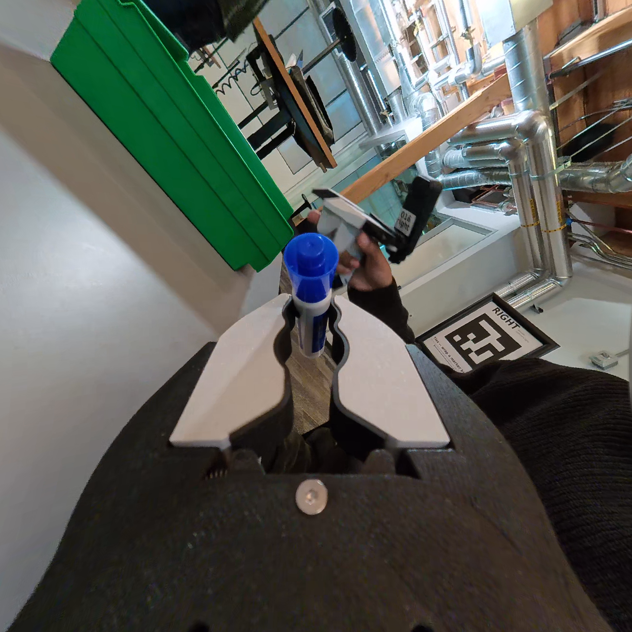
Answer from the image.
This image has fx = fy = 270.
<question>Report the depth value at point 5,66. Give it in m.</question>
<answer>0.206 m</answer>
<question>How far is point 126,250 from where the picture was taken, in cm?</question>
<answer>21.3 cm</answer>
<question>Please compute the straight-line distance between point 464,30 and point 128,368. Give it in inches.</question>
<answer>134.9 in</answer>
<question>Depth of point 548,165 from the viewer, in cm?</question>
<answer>210.1 cm</answer>
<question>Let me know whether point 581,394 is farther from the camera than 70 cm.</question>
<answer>no</answer>
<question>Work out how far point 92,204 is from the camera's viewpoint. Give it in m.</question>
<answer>0.208 m</answer>
